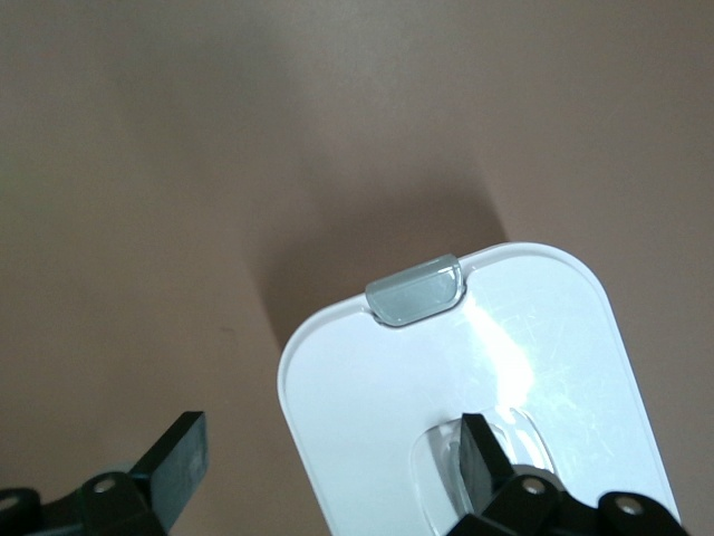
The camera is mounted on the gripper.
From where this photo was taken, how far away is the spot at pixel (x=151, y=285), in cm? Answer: 45.6
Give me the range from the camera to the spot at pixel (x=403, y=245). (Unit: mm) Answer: 439
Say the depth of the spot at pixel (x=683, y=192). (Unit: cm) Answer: 41.8
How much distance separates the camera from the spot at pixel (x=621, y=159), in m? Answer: 0.418
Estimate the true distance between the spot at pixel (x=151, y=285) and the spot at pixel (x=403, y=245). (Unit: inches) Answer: 10.6
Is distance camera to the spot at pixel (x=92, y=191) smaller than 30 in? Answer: yes
